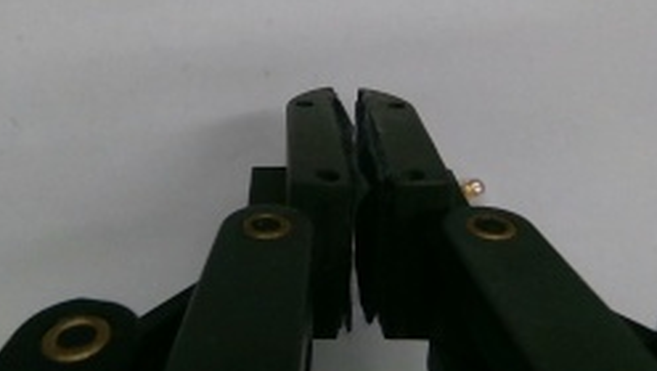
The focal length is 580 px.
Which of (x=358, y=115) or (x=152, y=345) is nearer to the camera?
(x=152, y=345)

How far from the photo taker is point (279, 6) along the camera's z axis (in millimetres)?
126

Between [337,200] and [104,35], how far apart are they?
0.230 ft

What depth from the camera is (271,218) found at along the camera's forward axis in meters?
0.074

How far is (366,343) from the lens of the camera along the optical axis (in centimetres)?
9.6

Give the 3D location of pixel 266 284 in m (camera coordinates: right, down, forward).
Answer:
(-0.007, 0.011, 0.063)

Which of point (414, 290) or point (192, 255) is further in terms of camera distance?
point (192, 255)

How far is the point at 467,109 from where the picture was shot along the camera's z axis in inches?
4.91

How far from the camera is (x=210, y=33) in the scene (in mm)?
121

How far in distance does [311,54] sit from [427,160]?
0.051 meters

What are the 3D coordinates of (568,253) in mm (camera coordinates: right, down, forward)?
(46, 13, 113)

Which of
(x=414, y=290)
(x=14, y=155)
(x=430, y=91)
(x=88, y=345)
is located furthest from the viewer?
(x=430, y=91)

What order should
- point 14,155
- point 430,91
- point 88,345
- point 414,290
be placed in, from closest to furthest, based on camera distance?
point 88,345, point 414,290, point 14,155, point 430,91

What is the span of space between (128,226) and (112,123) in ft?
0.070

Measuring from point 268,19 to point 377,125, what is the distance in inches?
1.91

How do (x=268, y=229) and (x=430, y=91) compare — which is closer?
(x=268, y=229)

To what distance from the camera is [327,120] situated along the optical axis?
0.092 metres

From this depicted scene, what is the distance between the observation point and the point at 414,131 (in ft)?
0.293

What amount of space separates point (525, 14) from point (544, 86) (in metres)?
0.019

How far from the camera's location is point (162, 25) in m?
0.120

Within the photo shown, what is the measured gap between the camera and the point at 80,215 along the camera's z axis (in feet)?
0.346

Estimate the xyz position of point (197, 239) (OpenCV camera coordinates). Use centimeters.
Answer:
(-2.5, 1.0, 10.9)
